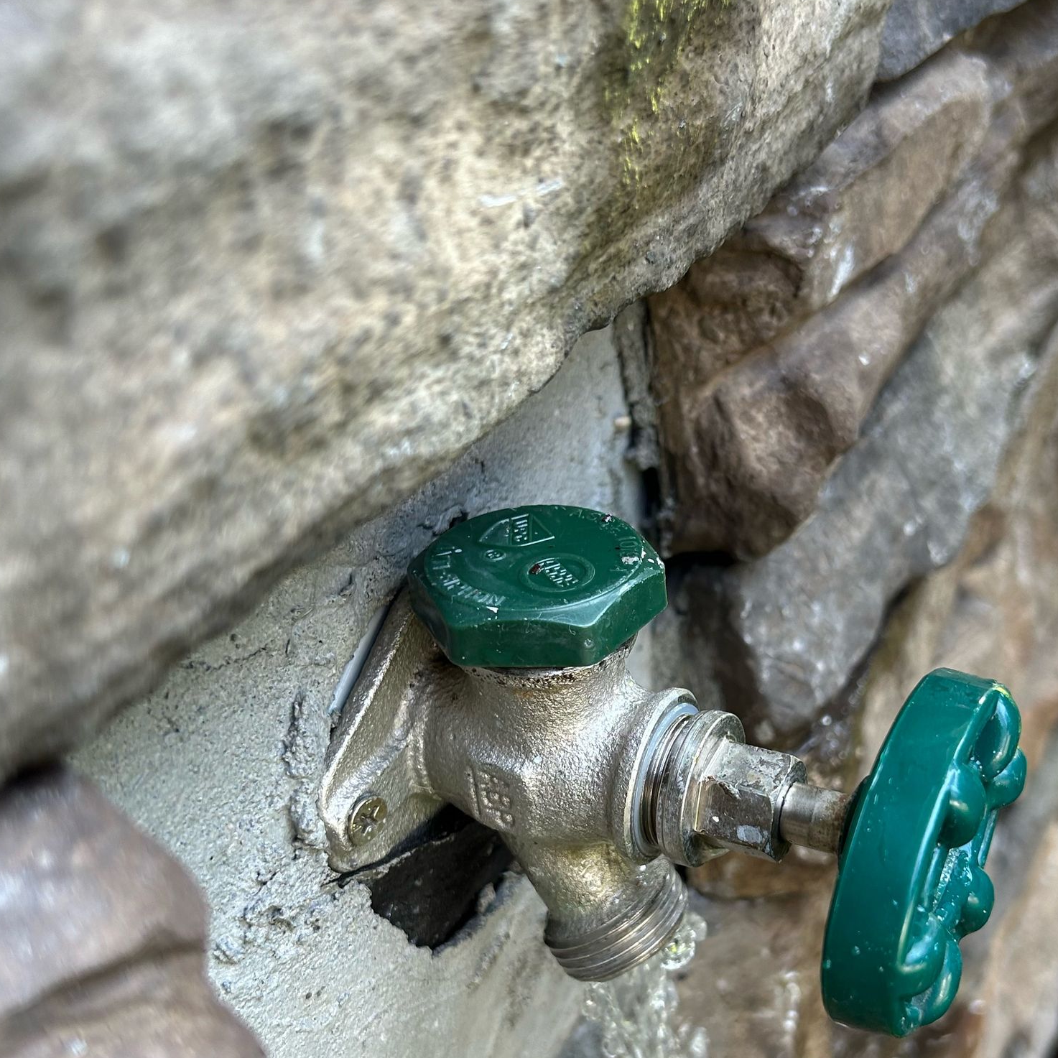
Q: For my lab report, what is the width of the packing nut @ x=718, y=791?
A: ~2.6 cm.
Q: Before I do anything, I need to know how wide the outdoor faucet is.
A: ~8.0 cm.
